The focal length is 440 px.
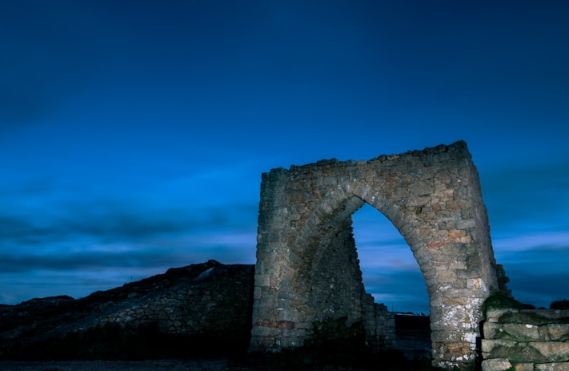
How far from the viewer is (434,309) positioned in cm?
899

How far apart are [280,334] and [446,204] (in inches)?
200

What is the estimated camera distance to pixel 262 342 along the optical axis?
10.9m

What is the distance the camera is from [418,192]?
978 cm

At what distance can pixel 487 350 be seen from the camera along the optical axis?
7.59 metres

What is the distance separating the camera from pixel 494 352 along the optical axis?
295 inches

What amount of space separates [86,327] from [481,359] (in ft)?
30.9

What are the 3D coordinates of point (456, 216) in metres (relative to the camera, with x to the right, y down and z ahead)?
(3.62, 0.68, 9.22)

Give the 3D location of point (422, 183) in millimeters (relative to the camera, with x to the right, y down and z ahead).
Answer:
(3069, -32, 9785)

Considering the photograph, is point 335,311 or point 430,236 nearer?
point 430,236

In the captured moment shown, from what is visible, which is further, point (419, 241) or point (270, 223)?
point (270, 223)

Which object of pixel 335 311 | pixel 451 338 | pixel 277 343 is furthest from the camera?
pixel 335 311

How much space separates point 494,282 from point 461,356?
86.3 inches

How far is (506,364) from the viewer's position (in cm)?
717

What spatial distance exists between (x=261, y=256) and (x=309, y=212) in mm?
1715

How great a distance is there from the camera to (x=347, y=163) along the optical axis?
11044 millimetres

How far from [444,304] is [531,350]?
1945 mm

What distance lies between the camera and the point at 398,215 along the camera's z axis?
32.6 feet

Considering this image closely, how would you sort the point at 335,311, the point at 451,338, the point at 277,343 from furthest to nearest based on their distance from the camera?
the point at 335,311 → the point at 277,343 → the point at 451,338

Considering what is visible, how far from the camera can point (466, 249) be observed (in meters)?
8.97

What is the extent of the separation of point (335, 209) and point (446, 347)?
13.3ft

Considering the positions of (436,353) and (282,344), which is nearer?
(436,353)

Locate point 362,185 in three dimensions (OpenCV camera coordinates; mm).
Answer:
(1900, 23, 10643)
